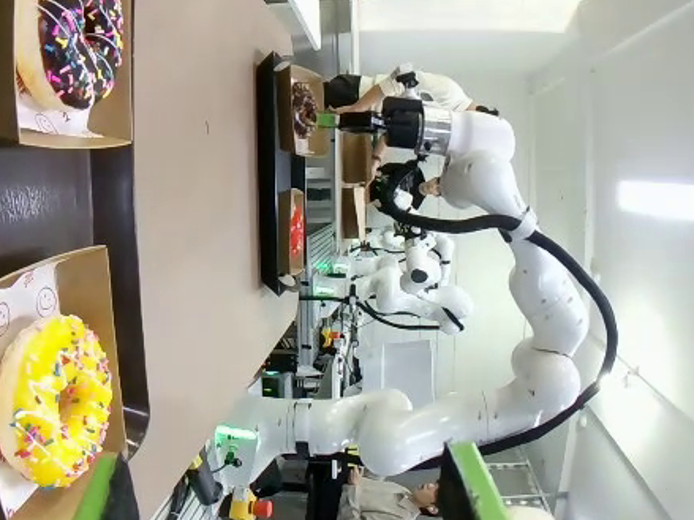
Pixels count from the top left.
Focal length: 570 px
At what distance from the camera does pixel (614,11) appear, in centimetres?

About 328.1 centimetres.

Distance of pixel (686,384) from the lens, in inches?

About 99.1 inches.

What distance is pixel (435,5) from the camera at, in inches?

About 166.9 inches.

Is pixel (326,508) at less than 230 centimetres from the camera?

No.

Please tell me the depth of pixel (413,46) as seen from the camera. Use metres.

About 4.351 metres.

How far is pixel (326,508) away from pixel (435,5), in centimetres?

About 376.8 centimetres.

